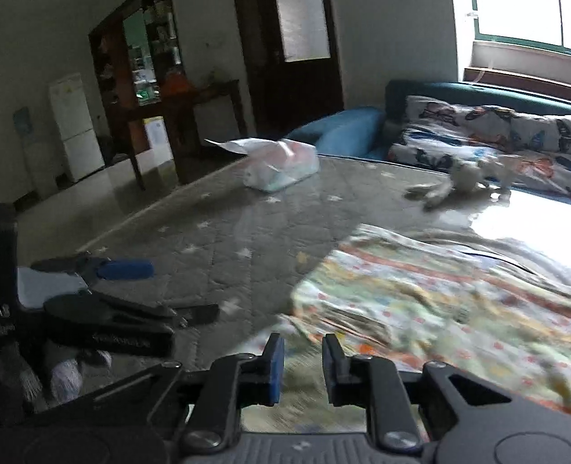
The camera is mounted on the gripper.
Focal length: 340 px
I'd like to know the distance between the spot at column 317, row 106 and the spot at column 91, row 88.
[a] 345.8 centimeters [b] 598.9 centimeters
[a] 345.8 centimeters
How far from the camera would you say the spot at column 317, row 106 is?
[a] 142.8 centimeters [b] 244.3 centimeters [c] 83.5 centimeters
[b] 244.3 centimeters
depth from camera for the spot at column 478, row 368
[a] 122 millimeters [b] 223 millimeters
[b] 223 millimeters
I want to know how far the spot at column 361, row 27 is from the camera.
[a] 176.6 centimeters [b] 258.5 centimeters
[a] 176.6 centimeters
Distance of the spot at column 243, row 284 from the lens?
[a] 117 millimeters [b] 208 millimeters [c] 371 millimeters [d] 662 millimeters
[c] 371 millimeters
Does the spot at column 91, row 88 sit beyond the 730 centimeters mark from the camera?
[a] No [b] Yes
[a] No
